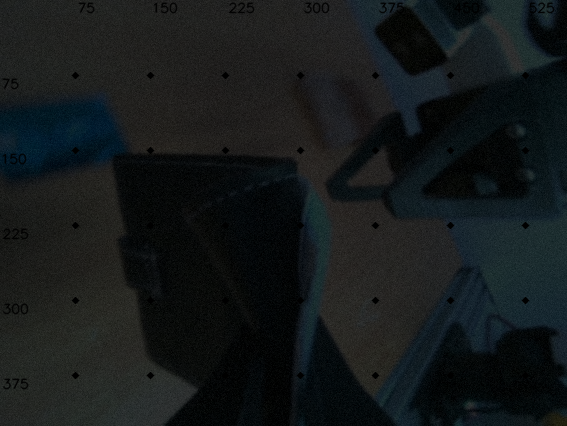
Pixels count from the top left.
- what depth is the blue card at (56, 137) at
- 236 mm.
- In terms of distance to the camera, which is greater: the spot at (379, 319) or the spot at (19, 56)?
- The spot at (379, 319).
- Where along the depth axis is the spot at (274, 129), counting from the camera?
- 402 mm.
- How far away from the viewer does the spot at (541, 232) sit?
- 644 mm.
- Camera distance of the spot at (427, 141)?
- 240 mm.
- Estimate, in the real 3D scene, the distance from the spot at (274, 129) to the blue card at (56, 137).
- 226 mm.
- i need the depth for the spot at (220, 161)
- 107 mm.
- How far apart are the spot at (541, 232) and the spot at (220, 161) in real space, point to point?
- 742 mm.
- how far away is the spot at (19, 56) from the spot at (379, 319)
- 435 mm.
